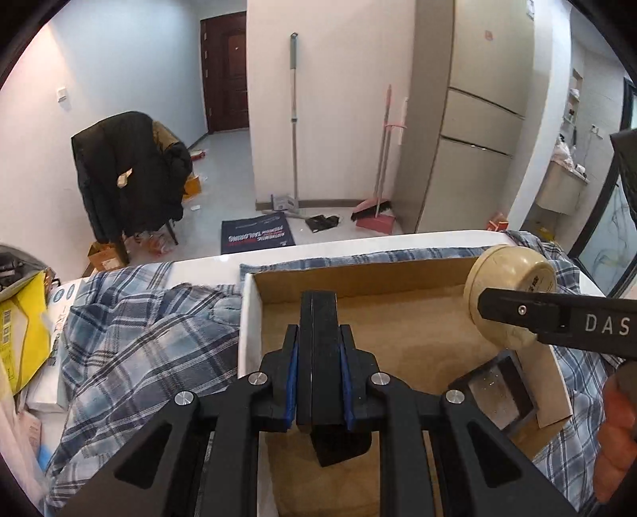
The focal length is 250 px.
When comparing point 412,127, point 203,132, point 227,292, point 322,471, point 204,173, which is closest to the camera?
point 322,471

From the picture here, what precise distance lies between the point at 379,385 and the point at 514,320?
0.091 m

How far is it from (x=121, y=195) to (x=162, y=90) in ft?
6.800

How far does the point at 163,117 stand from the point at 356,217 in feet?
8.263

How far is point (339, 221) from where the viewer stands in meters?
1.554

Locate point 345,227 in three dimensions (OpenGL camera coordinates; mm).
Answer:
(168, 256, -1511)

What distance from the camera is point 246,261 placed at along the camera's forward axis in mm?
255

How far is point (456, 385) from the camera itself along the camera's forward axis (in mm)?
144

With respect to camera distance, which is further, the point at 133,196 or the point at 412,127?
the point at 412,127

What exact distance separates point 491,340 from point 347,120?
143.8 cm

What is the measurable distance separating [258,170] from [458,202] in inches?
48.16

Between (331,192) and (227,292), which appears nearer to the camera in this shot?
(227,292)

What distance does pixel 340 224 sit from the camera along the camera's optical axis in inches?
60.61

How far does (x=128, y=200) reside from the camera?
0.892m

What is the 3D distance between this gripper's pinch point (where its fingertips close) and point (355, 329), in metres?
0.066

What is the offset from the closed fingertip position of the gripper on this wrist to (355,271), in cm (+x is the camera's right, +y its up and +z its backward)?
(2.9, 3.2, -5.7)

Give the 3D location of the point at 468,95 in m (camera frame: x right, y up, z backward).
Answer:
(0.675, 0.777, -0.733)

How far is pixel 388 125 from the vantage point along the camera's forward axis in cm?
109.0

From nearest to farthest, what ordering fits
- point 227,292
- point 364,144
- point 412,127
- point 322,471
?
point 322,471 → point 227,292 → point 412,127 → point 364,144

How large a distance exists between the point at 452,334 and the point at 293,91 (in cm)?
140.9

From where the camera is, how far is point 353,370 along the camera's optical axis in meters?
0.079

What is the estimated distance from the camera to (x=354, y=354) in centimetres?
8.8

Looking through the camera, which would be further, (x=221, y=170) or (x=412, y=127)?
(x=221, y=170)

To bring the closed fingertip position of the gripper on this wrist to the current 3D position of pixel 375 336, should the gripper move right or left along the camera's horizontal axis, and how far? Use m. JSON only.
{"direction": "right", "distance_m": 0.045}

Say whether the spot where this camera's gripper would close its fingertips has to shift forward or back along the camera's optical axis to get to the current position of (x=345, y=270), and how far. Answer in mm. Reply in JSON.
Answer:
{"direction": "forward", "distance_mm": 54}

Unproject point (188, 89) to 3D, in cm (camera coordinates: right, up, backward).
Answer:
(-183.4, 253.6, -240.2)

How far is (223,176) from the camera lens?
2.103 meters
